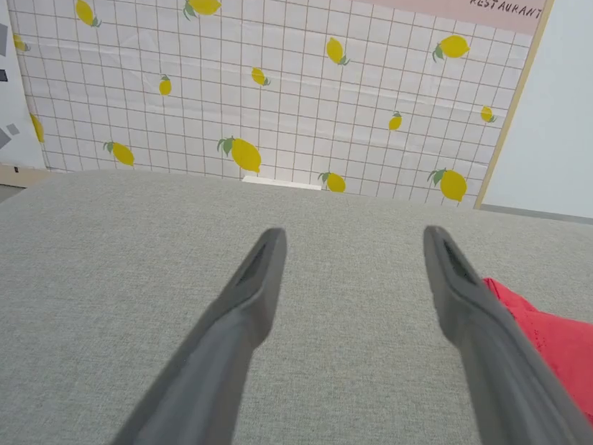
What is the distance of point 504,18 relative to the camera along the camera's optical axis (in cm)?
74.9

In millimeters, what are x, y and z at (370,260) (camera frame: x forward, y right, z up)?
(333, 72, -36)

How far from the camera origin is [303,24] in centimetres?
81.2

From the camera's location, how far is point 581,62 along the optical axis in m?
0.91

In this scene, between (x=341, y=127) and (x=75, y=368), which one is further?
(x=341, y=127)

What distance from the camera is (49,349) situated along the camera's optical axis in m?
0.24

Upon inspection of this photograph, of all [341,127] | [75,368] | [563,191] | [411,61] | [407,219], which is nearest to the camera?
[75,368]

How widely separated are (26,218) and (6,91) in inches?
33.64

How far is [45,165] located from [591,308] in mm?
1309

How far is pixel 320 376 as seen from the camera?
0.749 ft

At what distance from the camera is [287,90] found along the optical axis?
89.3 cm

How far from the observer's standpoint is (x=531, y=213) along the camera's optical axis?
1.16m

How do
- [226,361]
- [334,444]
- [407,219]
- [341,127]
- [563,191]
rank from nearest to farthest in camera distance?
[226,361] → [334,444] → [407,219] → [341,127] → [563,191]

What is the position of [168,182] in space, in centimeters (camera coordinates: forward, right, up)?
(46.6, -16.0, 5.1)

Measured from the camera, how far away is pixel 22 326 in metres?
0.26

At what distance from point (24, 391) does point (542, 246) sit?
0.49 metres

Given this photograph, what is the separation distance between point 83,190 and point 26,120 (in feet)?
2.62

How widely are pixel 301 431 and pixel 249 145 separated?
859 millimetres

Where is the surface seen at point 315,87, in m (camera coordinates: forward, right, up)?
(0.880, 0.051, 0.344)

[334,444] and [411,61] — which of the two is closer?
[334,444]

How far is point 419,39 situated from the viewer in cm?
79.6

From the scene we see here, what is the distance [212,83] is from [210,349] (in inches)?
36.98
